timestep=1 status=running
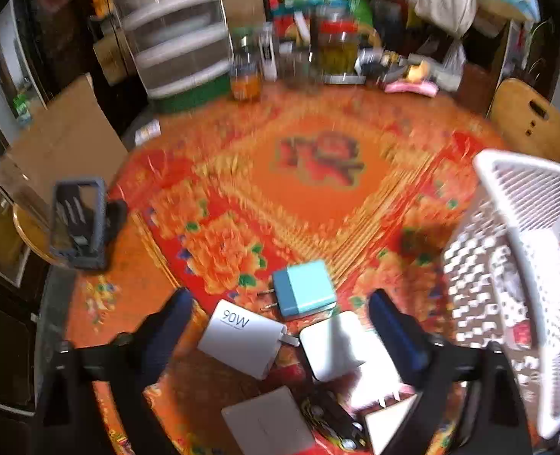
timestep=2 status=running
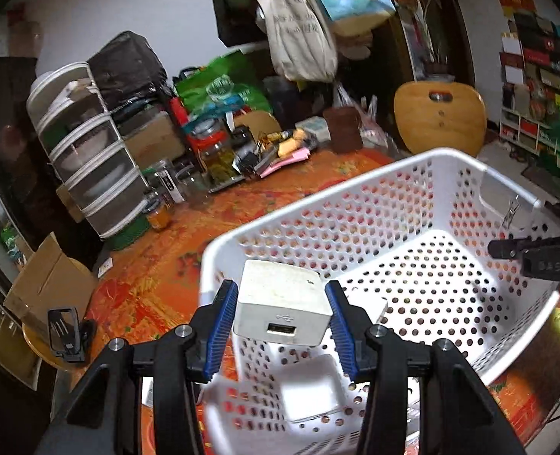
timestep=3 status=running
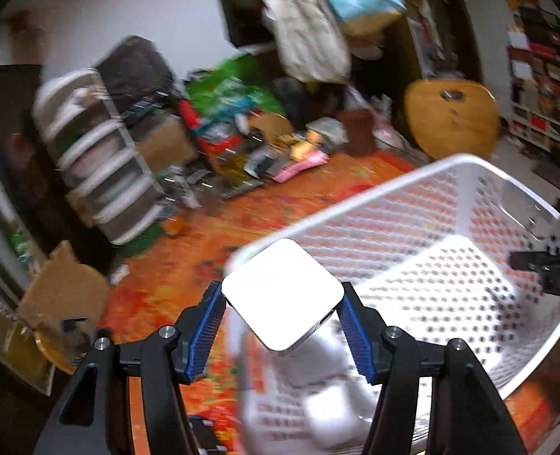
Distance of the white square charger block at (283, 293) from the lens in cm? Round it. Approx. 10cm
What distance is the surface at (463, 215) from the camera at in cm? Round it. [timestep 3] Approx. 24cm
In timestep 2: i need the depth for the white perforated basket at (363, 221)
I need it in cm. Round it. Approx. 26cm
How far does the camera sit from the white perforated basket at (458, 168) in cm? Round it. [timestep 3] Approx. 21cm
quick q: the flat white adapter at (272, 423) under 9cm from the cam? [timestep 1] No
